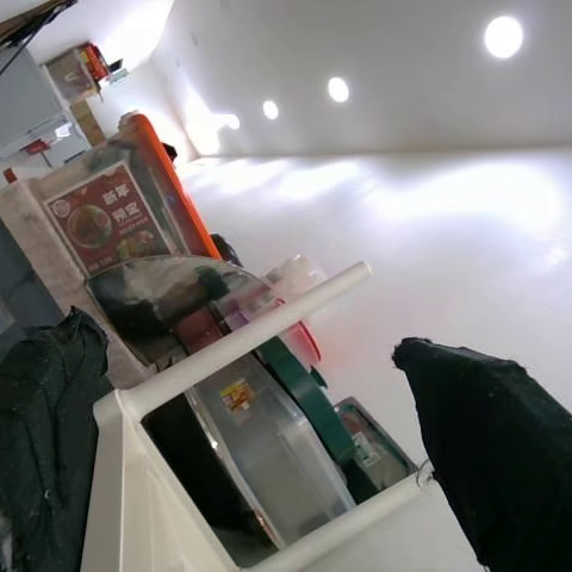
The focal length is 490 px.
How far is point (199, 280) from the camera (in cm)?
114.9
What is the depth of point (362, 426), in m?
1.069
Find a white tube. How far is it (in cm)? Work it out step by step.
Position in the image: (171, 381)
Endpoints: (127, 407), (367, 277)
Apparent span = √((367 - 127)² + (407 - 277)²) = 273 px
Physical span ≈ 37.7 cm
Distance = focal length × physical span / apparent span = 490 × 37.7 / 273 = 67.7 cm
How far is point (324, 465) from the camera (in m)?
0.832
